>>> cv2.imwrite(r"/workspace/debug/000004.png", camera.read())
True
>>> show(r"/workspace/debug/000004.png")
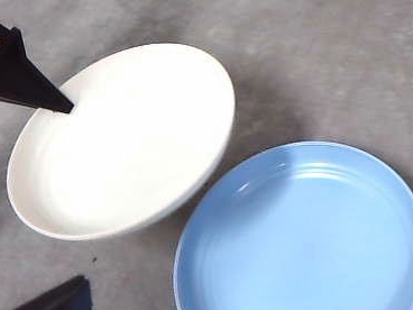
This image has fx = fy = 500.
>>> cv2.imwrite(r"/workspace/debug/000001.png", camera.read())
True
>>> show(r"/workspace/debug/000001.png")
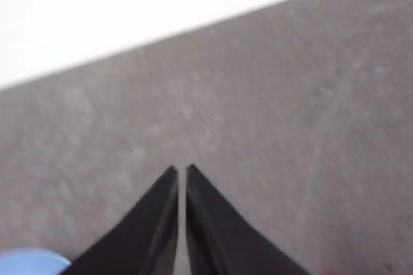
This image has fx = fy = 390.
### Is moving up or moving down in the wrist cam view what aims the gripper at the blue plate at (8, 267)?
down

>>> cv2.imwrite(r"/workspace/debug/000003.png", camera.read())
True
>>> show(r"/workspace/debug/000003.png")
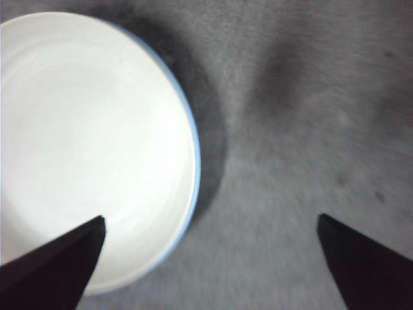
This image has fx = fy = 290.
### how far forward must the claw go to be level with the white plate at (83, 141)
109 mm

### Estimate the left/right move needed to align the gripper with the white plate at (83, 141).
99 mm to the left

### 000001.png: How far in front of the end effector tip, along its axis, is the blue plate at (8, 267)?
153 mm

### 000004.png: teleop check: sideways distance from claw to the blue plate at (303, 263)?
21 mm to the right

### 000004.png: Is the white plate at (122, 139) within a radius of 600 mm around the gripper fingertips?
yep

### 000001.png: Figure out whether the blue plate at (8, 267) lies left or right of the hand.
left

